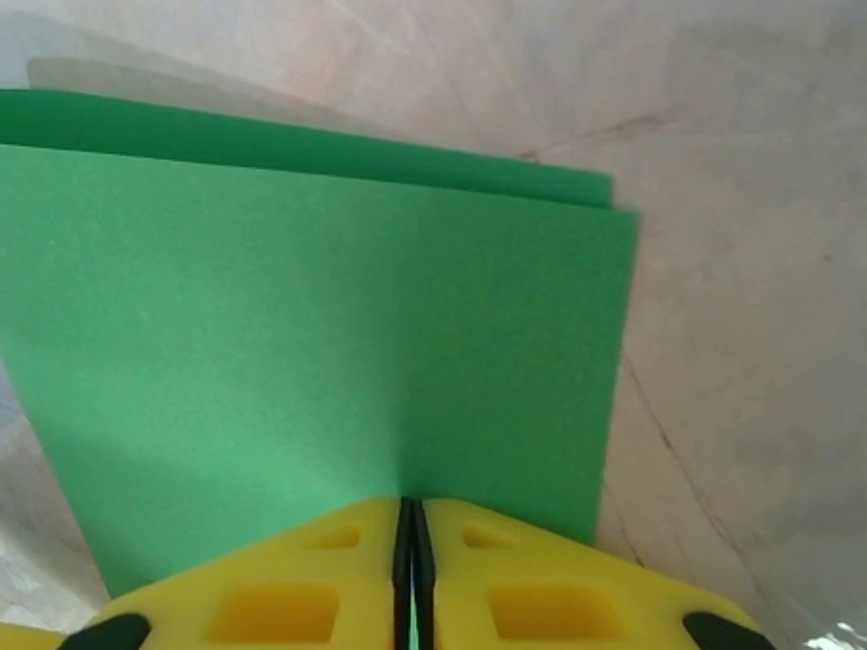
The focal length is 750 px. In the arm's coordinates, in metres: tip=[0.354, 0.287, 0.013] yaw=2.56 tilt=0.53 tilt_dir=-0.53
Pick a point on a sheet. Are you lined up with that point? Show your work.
Sheet: at (297, 346)
Where the gripper would land: (419, 527)
Error right in the picture ≈ -0.015 m
Error up in the picture ≈ 0.024 m
Picture right, in the arm's axes = (cos(yaw), sin(yaw)) = (cos(2.56), sin(2.56)) = (-0.836, 0.549)
Picture up, in the arm's axes = (-sin(yaw), cos(yaw)) = (-0.549, -0.836)
Move = error right × picture right + error up × picture up = -0.015 × (-0.836, 0.549) + 0.024 × (-0.549, -0.836) = (-0.001, -0.028) m
New position = tip + move = (0.354, 0.287) + (-0.001, -0.028) = (0.353, 0.259) m
Length of the move = √((-0.001)² + (-0.028)²) = 0.028 m
Lined up (within 0.02 m)? 0.028 ≥ 0.02, so no
